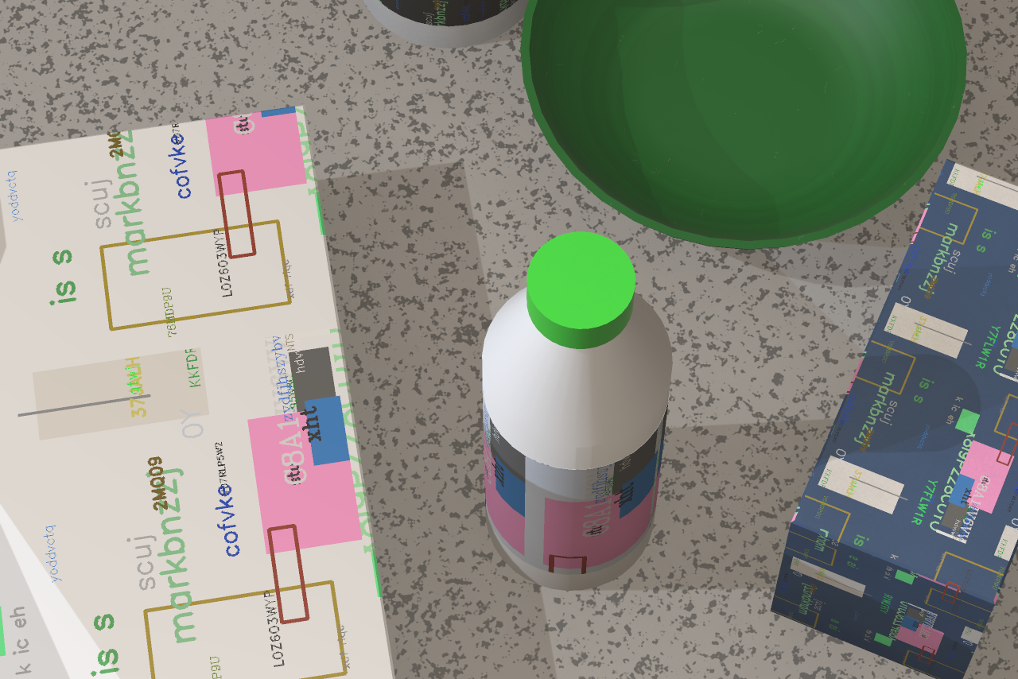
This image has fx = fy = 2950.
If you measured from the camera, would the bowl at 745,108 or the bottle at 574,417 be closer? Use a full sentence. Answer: Weighing the bowl at 745,108 against the bottle at 574,417 for camera distance, the nearer is the bottle.
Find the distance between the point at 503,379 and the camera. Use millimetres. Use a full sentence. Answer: In camera coordinates, the point at 503,379 has a depth of 847 mm.
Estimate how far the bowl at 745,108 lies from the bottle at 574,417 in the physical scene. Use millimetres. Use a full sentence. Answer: Measured point to point, the bottle at 574,417 and the bowl at 745,108 are 223 mm apart.
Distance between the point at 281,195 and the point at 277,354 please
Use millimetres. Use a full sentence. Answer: Measured in 3D, the distance from the point at 281,195 to the point at 277,354 is 57 mm.
